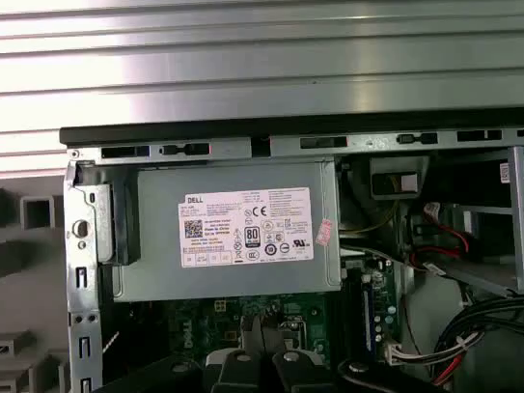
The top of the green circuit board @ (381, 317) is 3.9cm above the table.
